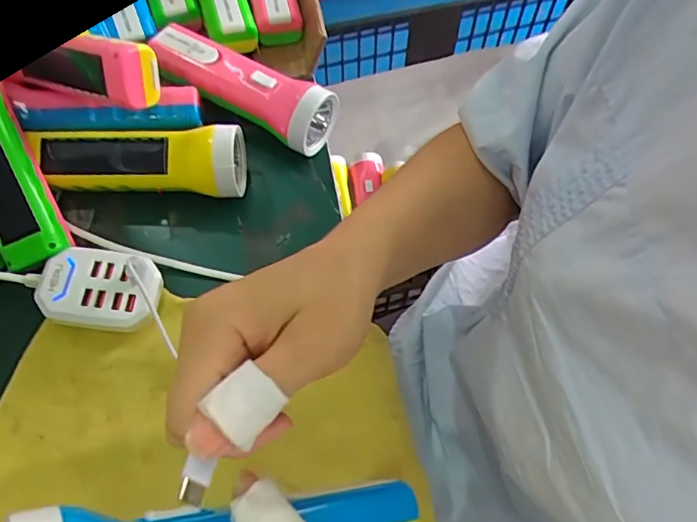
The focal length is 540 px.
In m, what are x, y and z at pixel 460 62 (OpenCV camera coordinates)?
(0.200, -0.356, 0.967)

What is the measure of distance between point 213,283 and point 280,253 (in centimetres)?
5.5

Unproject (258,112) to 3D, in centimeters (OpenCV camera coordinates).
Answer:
(-7.3, -11.9, 43.5)

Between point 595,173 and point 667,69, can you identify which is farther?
point 595,173

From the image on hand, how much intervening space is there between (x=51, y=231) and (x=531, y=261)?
0.312m

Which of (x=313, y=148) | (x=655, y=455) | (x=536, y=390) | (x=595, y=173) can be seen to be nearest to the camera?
(x=655, y=455)

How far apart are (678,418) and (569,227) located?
0.325 feet

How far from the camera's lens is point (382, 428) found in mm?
349

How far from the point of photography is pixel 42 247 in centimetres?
36.6

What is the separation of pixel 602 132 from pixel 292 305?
6.70 inches

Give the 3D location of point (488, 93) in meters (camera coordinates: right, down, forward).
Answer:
(0.089, -0.106, 0.343)

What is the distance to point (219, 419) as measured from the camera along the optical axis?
183 mm

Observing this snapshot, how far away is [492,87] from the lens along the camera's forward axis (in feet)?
1.119

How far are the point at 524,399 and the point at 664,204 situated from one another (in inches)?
6.07

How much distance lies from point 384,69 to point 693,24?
76.9 centimetres

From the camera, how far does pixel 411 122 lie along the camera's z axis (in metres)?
0.937

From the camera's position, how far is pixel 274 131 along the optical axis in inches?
17.31

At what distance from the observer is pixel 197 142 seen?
0.399 meters

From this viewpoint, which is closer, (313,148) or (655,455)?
(655,455)

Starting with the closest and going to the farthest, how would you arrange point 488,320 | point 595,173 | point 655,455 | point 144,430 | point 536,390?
point 655,455 < point 595,173 < point 536,390 < point 144,430 < point 488,320

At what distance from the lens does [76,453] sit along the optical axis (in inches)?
13.03

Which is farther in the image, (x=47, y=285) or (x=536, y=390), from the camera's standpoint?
(x=47, y=285)

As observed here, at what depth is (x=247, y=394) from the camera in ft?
0.610
